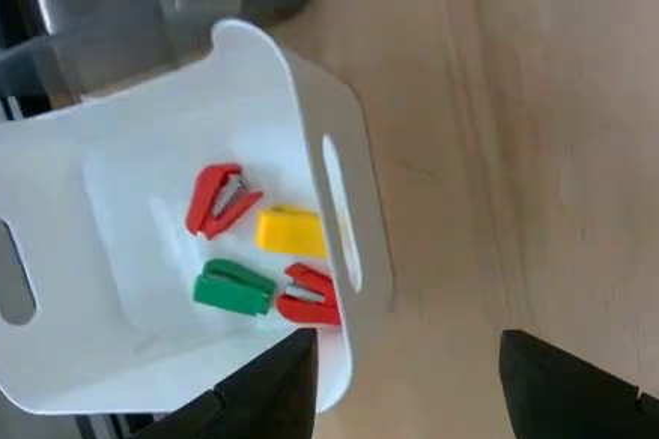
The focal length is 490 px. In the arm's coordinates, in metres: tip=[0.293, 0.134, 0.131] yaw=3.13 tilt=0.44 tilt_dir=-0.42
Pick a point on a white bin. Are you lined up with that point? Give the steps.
White bin: at (80, 172)
Going straight down, the gripper lands at: (504, 271)
Error right in the picture ≈ -0.234 m
Error up in the picture ≈ 0.047 m
Picture right, in the arm's axes = (cos(yaw), sin(yaw)) = (cos(3.13), sin(3.13)) = (-1.000, 0.012)
Picture up, in the arm's axes = (-sin(yaw), cos(yaw)) = (-0.012, -1.000)
Move = error right × picture right + error up × picture up = -0.234 × (-1.000, 0.012) + 0.047 × (-0.012, -1.000) = (0.233, -0.050) m
Goal = tip + move = (0.293, 0.134) + (0.233, -0.050) = (0.526, 0.084) m
Distance to move = √(0.233² + (-0.050)²) = 0.238 m
Lined up (within 0.02 m)? 0.238 ≥ 0.02, so no
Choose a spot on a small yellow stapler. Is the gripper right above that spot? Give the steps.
Small yellow stapler: at (288, 226)
Going straight down, the gripper lands at: (504, 271)
Error right in the picture ≈ -0.094 m
Error up in the picture ≈ 0.020 m
Picture right, in the arm's axes = (cos(yaw), sin(yaw)) = (cos(3.13), sin(3.13)) = (-1.000, 0.012)
Picture up, in the arm's axes = (-sin(yaw), cos(yaw)) = (-0.012, -1.000)
Move = error right × picture right + error up × picture up = -0.094 × (-1.000, 0.012) + 0.020 × (-0.012, -1.000) = (0.094, -0.021) m
Goal = tip + move = (0.293, 0.134) + (0.094, -0.021) = (0.387, 0.113) m
Distance to move = √(0.094² + (-0.021)²) = 0.096 m
Lined up (within 0.02 m)? 0.096 ≥ 0.02, so no
